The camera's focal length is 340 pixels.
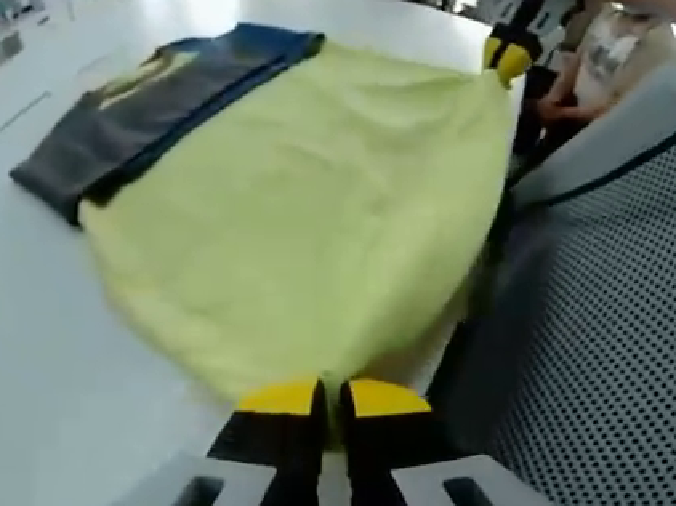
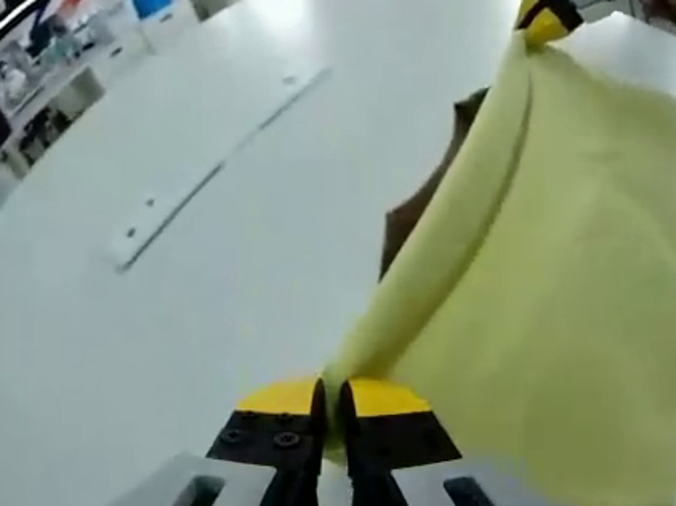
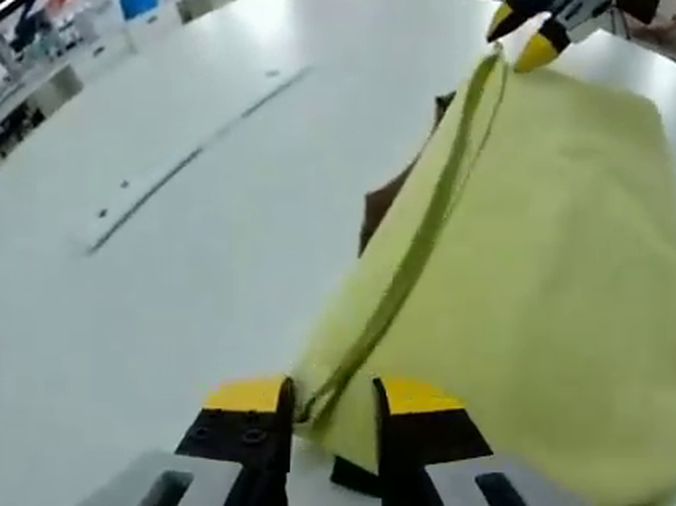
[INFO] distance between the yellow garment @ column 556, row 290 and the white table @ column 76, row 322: 290 millimeters.
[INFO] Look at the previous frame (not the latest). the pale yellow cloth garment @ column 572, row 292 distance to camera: 145 millimeters.
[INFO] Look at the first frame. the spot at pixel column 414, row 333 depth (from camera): 139 millimeters.
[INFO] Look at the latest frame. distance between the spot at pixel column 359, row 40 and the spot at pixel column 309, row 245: 323 millimeters.
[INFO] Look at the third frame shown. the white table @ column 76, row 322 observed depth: 178 millimeters.
